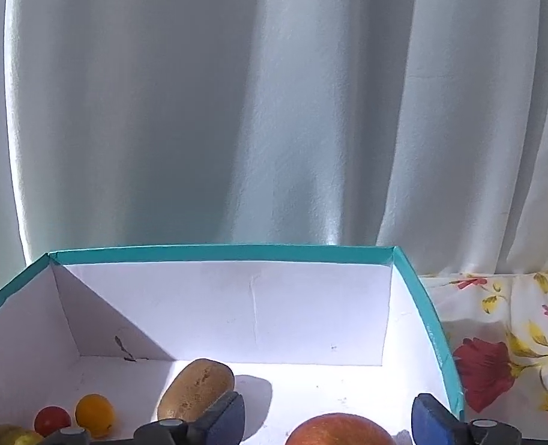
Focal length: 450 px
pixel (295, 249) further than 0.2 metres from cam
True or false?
True.
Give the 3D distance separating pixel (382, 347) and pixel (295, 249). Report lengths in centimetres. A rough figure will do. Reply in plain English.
distance from pixel (382, 347) to pixel (295, 249) is roughly 11 centimetres
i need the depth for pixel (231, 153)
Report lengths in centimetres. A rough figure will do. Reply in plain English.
In this image, the depth of pixel (231, 153) is roughly 40 centimetres.
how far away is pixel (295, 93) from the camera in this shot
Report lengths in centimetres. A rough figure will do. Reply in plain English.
Pixel (295, 93) appears at a camera distance of 37 centimetres.
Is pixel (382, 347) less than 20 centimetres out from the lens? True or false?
False.
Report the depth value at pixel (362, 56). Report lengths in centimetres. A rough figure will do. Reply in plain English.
Seen from the camera, pixel (362, 56) lies at a depth of 36 centimetres.
